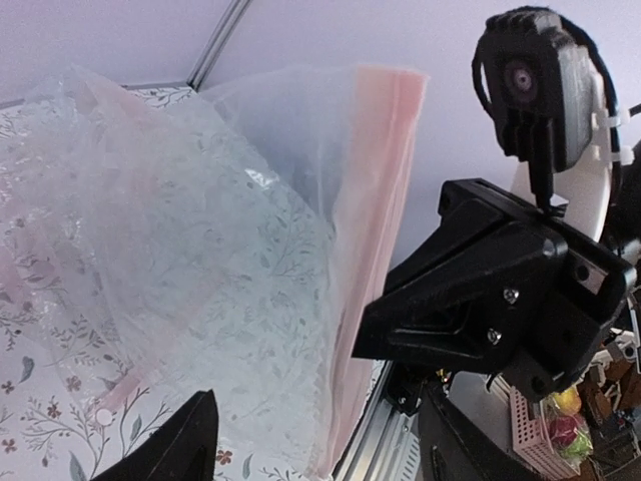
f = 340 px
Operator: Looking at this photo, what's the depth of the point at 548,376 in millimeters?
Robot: Approximately 106 mm
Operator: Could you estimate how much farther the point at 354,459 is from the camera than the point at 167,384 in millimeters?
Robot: Approximately 65 mm
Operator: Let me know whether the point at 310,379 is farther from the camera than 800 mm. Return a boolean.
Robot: False
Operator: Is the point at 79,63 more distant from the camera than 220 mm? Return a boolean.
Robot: True
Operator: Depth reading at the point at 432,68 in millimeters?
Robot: Approximately 559 mm
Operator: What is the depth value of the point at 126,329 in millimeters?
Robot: Approximately 321 mm
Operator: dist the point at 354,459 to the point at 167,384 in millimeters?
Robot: Approximately 253 mm
